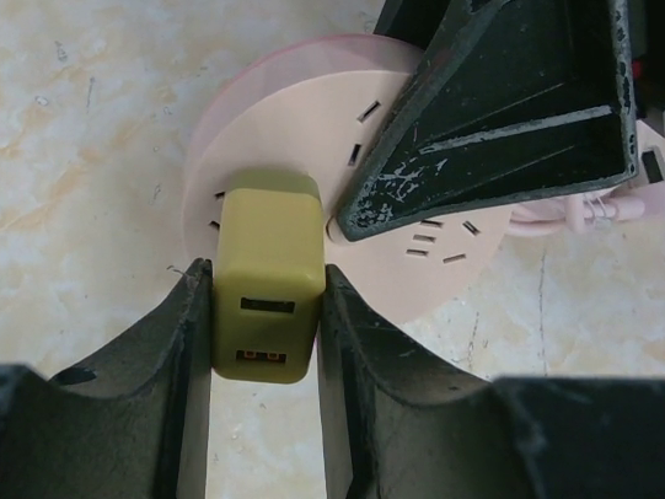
how long the yellow plug is?
Answer:
about 5.7 cm
Before I do anything, I need to know how wide the yellow plug is.
Answer:
about 2.5 cm
